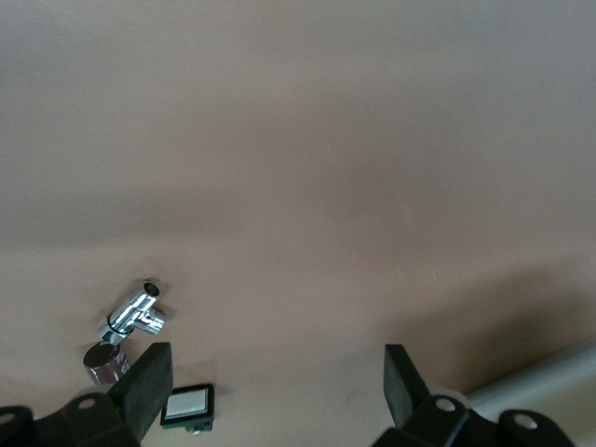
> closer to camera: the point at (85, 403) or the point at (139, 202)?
point at (85, 403)
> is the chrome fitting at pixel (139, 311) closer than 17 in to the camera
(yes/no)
Yes
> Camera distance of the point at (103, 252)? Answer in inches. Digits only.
11.0
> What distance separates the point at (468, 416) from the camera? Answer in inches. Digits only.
4.0
